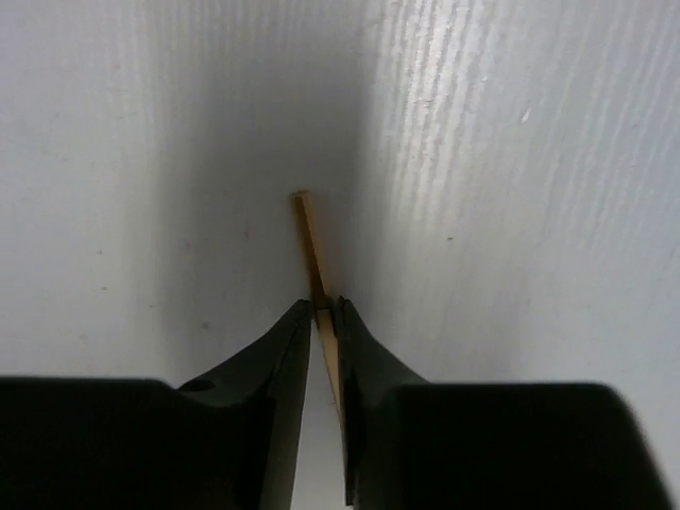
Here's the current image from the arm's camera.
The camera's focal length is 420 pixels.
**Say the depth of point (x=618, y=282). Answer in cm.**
14.3 centimeters

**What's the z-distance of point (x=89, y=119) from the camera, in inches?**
5.0 inches

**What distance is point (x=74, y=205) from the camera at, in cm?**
13.7 centimeters

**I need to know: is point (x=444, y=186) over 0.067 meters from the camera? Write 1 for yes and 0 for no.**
1

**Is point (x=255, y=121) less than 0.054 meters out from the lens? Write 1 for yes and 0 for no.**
0

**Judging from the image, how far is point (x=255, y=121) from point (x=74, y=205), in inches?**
2.7 inches

